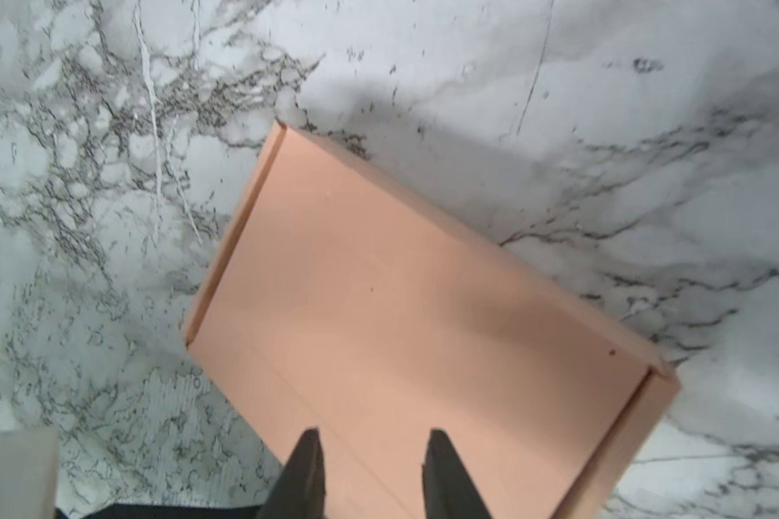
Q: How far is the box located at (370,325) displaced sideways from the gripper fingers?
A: 4 mm left
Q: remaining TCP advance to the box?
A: 57 mm
